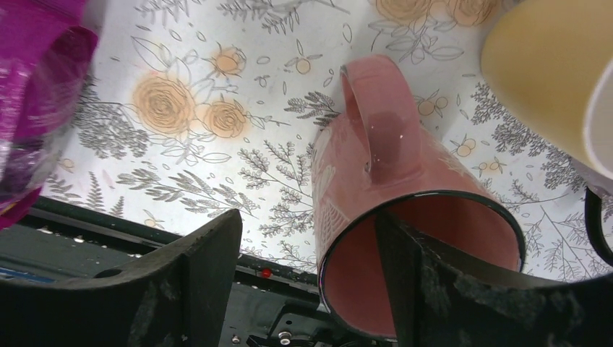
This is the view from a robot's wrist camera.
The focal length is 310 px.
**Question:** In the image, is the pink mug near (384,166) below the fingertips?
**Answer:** No.

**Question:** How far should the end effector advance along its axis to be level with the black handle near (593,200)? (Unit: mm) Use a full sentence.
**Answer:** Only counting the approach direction, the black handle near (593,200) is forward of the fingertip plane by 53 millimeters.

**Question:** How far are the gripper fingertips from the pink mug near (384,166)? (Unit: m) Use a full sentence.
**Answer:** The distance separating the pink mug near (384,166) from the fingertips is 0.064 meters.

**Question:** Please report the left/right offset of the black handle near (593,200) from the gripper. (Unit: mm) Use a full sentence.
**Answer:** The left/right gap between the gripper fingers and the black handle near (593,200) measures 212 millimeters right.

